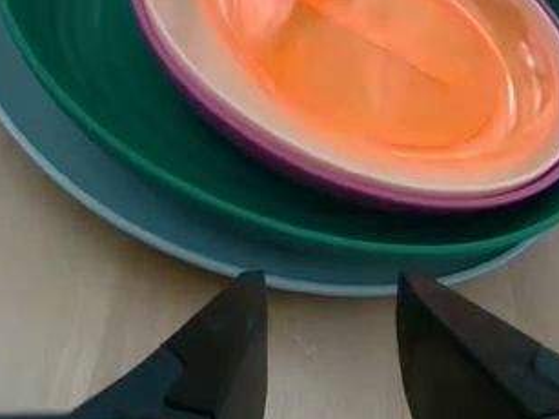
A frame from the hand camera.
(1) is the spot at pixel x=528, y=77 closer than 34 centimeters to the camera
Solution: Yes
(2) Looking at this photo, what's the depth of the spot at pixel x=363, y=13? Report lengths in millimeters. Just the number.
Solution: 247
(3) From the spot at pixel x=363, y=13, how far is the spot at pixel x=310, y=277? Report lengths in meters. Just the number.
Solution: 0.128
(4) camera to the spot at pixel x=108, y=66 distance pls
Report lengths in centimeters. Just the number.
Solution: 20.6
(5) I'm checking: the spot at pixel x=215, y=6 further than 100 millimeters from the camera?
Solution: Yes
